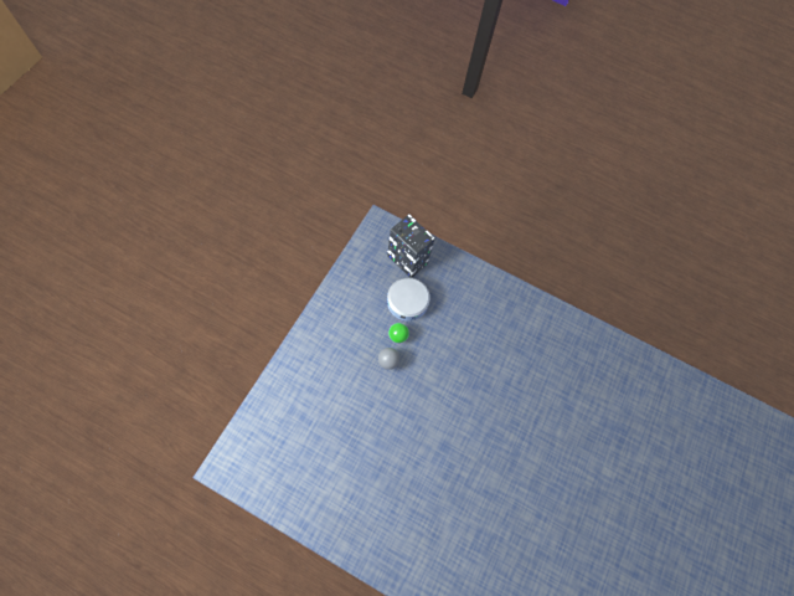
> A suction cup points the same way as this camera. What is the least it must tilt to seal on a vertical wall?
68 degrees
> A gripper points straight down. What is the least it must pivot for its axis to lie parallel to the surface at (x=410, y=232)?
90 degrees
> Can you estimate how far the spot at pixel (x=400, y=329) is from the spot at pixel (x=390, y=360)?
6.5 centimetres
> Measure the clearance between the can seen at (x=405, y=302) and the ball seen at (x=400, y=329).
1.4 centimetres
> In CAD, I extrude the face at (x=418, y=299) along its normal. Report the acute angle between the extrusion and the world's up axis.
0 degrees
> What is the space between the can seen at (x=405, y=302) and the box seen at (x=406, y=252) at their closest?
1.1 centimetres
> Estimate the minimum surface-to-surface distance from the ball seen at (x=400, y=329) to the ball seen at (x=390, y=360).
1.5 centimetres
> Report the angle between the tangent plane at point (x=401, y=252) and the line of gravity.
0 degrees
